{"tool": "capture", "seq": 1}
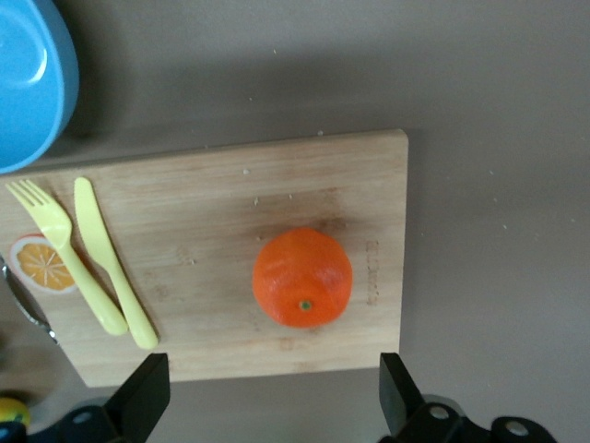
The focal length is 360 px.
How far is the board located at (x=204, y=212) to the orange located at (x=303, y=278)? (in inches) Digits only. 3.7
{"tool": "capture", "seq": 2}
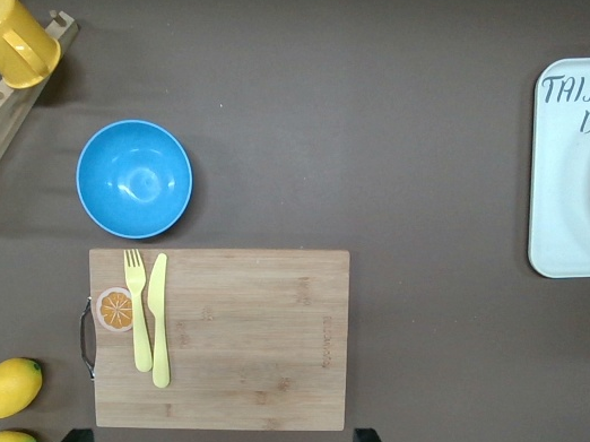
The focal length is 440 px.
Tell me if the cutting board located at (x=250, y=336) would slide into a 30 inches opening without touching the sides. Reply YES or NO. YES
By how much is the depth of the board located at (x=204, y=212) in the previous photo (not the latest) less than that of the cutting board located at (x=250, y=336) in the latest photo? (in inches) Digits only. 11.4
